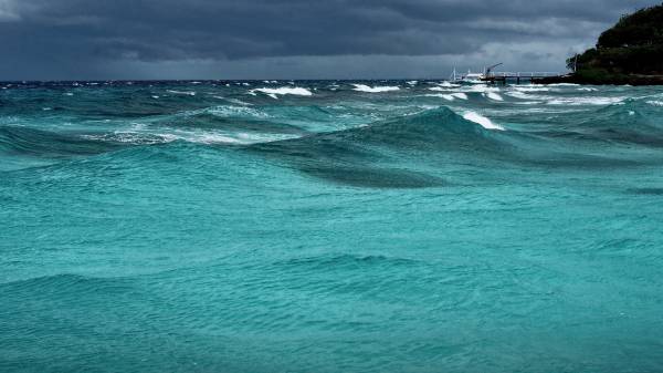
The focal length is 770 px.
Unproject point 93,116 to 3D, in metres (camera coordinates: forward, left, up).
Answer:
(33.75, 10.42, 3.05)

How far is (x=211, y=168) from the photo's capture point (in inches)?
526

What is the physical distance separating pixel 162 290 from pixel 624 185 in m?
8.36

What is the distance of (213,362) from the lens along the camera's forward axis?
206 inches

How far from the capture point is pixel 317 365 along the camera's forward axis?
518cm

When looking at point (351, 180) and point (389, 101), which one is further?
point (389, 101)

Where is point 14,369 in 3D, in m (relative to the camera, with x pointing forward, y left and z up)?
(5.18, 2.13, -1.22)

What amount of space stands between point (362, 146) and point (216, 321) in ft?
39.5

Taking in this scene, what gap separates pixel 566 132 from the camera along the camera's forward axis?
23.2m

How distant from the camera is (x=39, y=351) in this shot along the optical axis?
216 inches

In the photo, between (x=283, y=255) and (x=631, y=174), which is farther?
(x=631, y=174)

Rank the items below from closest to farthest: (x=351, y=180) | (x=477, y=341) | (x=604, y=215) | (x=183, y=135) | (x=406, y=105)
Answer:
(x=477, y=341)
(x=604, y=215)
(x=351, y=180)
(x=183, y=135)
(x=406, y=105)

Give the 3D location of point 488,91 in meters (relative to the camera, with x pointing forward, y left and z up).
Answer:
(63.12, -12.89, 7.78)

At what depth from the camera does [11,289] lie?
6992 millimetres

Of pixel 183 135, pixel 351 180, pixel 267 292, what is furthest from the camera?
pixel 183 135

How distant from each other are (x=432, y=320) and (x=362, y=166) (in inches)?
366

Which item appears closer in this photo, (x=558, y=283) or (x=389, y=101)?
(x=558, y=283)

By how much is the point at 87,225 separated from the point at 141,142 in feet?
38.8

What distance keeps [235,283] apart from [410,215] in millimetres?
3398

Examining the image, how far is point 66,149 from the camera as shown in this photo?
1975cm

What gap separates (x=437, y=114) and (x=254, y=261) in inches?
639

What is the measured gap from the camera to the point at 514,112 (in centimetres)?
3697

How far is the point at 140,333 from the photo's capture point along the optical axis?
5840 millimetres
